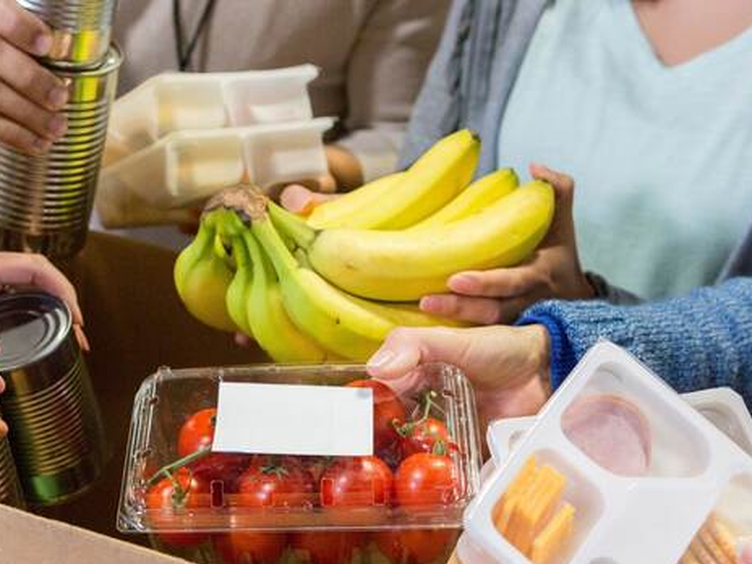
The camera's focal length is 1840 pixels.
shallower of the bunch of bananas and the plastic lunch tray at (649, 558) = the plastic lunch tray
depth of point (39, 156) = 121.1 cm
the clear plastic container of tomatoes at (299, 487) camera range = 99.8 cm
